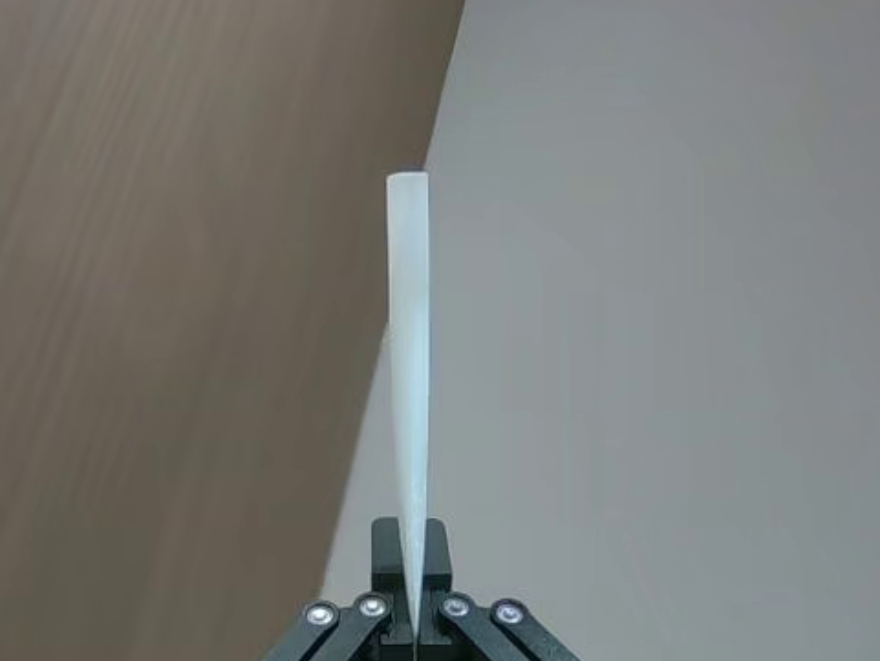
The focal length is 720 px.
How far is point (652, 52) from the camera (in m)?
0.641
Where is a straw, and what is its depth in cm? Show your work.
Position in the image: (412, 365)
Edge pixels: (407, 172), (418, 621)
Span in pixels = √((418 − 407)² + (621 − 172)²) = 449 px
True span ≈ 9.7 cm
Depth = focal length × true span ÷ span in pixels = 720 × 9.7 ÷ 449 = 15.6 cm
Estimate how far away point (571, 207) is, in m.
0.620
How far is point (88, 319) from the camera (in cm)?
39.2
